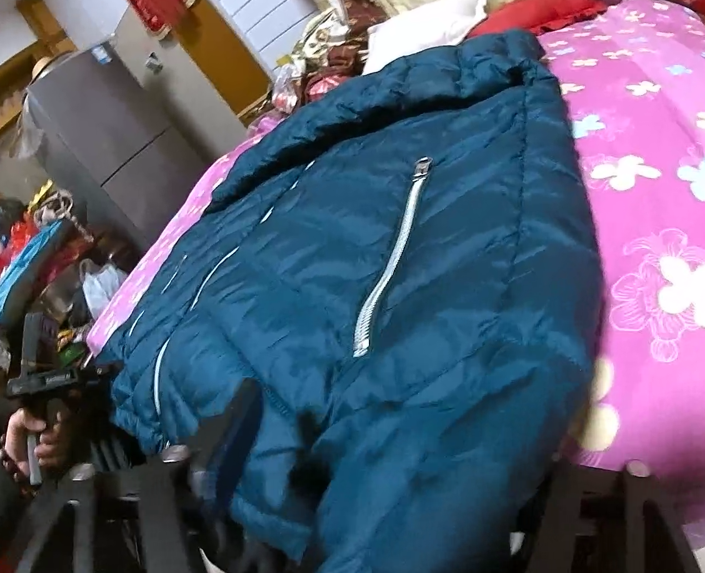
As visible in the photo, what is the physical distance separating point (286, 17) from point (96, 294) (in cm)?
142.7

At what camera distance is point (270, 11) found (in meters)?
1.122

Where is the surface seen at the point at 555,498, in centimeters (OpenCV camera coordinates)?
(4.5, 4.6, 5.5)

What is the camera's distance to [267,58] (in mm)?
1316

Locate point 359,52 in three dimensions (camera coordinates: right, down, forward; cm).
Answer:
(2.3, -79.2, 96.4)

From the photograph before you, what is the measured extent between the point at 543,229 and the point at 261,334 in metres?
0.142

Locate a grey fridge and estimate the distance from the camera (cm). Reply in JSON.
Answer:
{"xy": [109, 124], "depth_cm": 119.4}

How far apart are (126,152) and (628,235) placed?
1.782 meters

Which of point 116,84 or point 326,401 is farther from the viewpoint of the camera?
point 116,84

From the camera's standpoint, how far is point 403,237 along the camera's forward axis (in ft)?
0.583

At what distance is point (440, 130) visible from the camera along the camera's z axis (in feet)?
0.867

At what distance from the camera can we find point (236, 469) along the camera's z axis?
0.079 m

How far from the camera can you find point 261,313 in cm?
18.5

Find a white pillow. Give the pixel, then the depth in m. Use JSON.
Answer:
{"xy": [433, 28], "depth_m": 0.703}

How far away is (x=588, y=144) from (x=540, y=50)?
0.726 feet

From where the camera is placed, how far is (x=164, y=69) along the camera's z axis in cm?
148.1

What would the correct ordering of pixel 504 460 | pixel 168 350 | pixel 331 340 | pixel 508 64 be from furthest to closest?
pixel 508 64 → pixel 168 350 → pixel 331 340 → pixel 504 460

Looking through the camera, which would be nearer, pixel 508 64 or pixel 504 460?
pixel 504 460

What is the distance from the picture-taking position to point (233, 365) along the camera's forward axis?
0.167 meters
